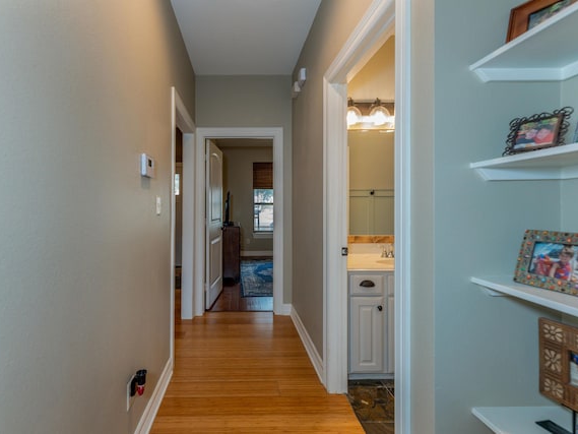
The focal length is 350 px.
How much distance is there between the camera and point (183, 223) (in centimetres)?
365

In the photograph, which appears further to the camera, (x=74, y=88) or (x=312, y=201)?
(x=312, y=201)

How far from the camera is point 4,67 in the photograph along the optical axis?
30.7 inches

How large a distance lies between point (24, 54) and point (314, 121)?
2011 mm

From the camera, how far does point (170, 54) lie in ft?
8.29

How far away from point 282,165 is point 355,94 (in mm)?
1133

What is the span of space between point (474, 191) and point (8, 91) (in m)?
1.23

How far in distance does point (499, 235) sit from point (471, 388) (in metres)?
0.47

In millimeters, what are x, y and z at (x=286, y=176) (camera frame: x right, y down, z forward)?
(-20, -448, 3873)

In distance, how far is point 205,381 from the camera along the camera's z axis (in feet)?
7.85

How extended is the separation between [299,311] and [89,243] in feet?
8.00

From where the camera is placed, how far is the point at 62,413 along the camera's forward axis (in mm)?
1027

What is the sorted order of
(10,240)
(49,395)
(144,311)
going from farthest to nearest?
(144,311) > (49,395) > (10,240)

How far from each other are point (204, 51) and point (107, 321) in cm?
273

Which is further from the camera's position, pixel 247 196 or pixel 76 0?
pixel 247 196

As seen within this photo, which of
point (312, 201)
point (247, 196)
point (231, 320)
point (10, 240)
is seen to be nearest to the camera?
point (10, 240)

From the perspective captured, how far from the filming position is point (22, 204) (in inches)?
33.3

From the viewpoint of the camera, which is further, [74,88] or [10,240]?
[74,88]

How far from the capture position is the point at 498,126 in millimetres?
1059

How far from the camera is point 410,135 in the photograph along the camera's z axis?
1182 mm

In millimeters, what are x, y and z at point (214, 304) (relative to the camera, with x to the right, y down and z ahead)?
(-908, 1073, 4333)

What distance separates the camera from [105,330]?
1350 millimetres

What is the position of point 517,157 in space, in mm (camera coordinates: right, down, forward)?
(578, -151, 872)
